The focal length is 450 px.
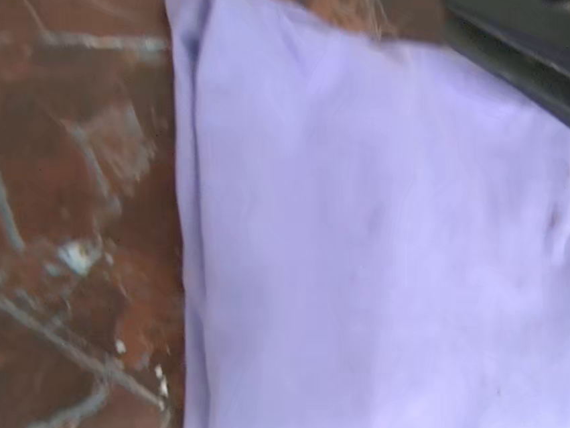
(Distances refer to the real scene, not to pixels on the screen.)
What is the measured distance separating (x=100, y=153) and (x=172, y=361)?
76mm

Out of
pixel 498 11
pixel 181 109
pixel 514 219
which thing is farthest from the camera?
pixel 514 219

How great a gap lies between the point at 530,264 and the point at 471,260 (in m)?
0.04

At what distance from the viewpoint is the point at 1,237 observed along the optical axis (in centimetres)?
16.5

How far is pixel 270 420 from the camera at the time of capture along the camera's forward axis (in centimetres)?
16.2

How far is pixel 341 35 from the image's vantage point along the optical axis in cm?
19.7

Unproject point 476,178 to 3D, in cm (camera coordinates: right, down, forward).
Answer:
(8.9, -1.5, 20.0)

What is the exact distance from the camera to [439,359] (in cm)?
18.1

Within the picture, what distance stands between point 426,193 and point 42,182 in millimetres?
144

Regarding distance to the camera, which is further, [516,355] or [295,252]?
[516,355]

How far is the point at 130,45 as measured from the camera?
0.19 meters

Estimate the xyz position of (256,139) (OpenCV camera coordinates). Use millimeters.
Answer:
(-9, -25, 179)

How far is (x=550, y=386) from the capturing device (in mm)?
204

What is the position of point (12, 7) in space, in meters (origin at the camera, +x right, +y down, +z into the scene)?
(-0.092, -0.065, 0.182)

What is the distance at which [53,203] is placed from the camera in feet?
0.56

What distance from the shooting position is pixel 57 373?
0.16 meters

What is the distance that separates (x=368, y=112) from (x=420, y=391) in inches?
4.38

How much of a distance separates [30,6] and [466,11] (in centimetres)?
15.0

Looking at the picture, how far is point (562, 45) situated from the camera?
125 mm

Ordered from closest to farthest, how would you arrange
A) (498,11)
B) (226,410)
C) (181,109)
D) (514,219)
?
(498,11) → (226,410) → (181,109) → (514,219)

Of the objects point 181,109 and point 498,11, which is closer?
point 498,11

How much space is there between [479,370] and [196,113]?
156 millimetres

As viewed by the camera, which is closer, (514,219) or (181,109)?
(181,109)
